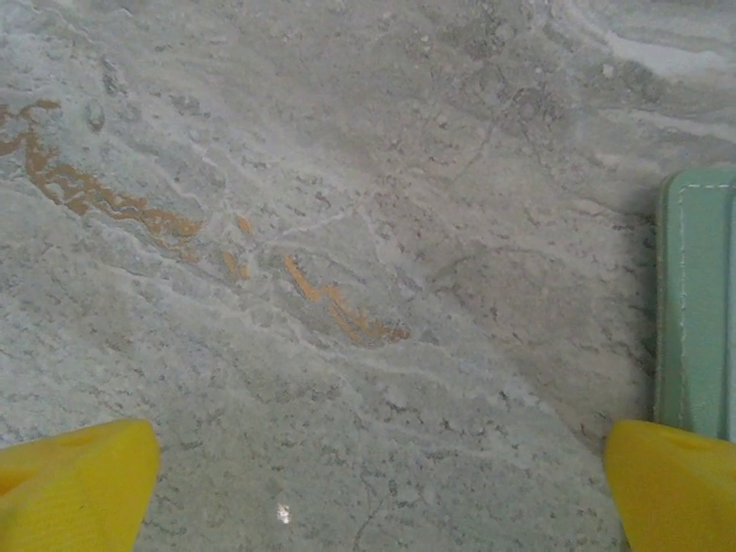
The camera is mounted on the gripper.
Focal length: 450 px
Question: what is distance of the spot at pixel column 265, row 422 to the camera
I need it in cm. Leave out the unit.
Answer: 10.3

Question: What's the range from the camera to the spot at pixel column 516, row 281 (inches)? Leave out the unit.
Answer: 3.9

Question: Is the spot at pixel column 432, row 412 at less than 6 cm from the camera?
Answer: no

